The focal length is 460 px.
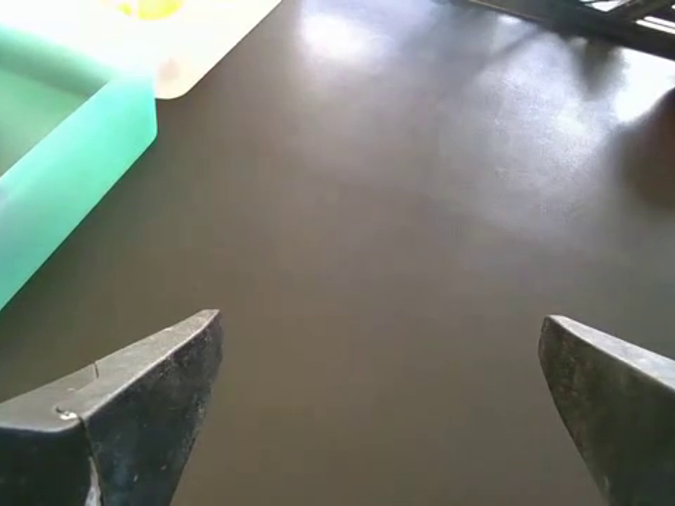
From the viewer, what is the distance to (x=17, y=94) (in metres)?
0.32

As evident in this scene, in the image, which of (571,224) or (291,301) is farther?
(571,224)

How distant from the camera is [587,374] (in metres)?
0.09

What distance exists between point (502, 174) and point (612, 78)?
0.19 metres

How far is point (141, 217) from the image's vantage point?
27.9 centimetres

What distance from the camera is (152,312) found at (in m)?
0.24

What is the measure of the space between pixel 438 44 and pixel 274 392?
34.8 cm

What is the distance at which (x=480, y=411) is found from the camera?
0.770ft

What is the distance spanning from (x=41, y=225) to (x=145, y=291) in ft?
0.21

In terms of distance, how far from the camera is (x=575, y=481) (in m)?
0.22

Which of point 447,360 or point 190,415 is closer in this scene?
point 190,415

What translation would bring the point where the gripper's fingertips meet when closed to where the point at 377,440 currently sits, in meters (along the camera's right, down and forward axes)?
(0.011, 0.071, 0.111)

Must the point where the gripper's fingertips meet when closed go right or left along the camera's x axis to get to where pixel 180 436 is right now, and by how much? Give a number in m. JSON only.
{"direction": "left", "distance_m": 0.039}

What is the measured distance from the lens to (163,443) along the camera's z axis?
0.08 m

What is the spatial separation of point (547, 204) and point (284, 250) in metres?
0.19

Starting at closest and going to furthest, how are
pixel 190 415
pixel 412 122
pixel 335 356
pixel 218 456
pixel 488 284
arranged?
pixel 190 415 < pixel 218 456 < pixel 335 356 < pixel 488 284 < pixel 412 122

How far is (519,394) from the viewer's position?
9.53 inches

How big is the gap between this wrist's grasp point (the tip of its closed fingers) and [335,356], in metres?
0.14

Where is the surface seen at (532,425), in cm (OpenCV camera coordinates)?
(10.0, 8.9, 23.4)

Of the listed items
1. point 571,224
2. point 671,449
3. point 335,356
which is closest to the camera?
point 671,449

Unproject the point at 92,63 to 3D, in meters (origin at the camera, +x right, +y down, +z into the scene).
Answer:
(-0.162, -0.125, 0.297)

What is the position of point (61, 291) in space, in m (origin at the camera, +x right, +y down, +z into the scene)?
(-0.151, 0.021, 0.245)

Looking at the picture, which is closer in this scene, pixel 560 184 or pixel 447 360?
pixel 447 360

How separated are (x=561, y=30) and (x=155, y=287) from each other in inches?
17.99

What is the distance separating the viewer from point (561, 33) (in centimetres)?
45.6

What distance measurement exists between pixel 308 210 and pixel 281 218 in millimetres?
19

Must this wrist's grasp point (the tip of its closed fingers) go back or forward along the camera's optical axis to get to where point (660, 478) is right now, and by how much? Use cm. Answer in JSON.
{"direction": "back", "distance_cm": 3.9}
